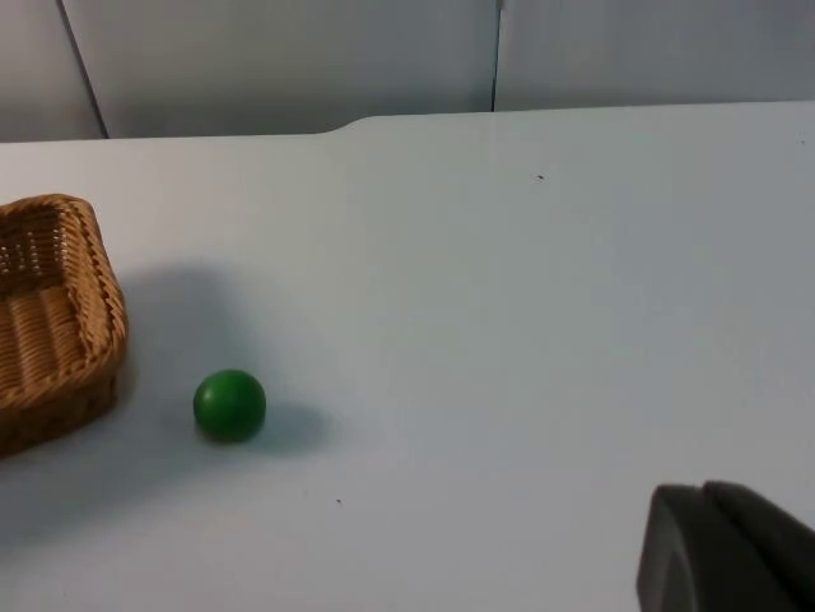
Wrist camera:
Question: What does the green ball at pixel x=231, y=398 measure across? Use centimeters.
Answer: I'd put it at 4.2 centimeters.

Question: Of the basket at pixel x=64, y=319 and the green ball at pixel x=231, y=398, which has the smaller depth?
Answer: Closer: the green ball

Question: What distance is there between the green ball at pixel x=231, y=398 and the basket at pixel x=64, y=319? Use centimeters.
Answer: Approximately 16.6 centimeters.

